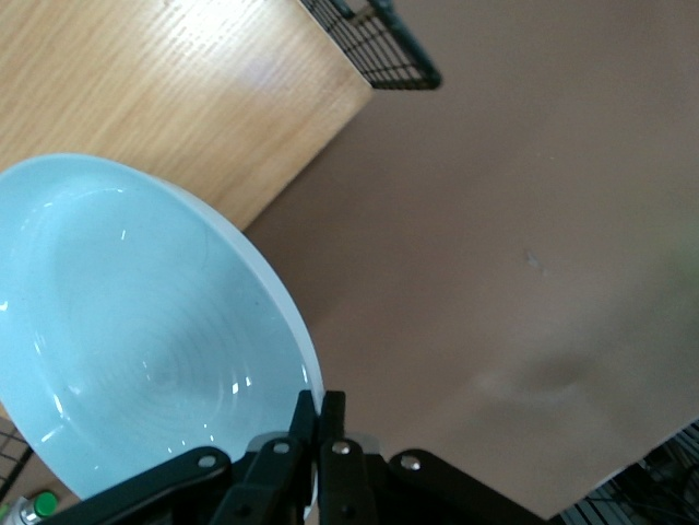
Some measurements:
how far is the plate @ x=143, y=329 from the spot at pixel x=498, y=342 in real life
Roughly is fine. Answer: 41 centimetres.
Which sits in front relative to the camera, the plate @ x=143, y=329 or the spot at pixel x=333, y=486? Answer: The spot at pixel x=333, y=486.
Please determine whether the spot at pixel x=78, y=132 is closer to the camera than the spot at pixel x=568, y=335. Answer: Yes.
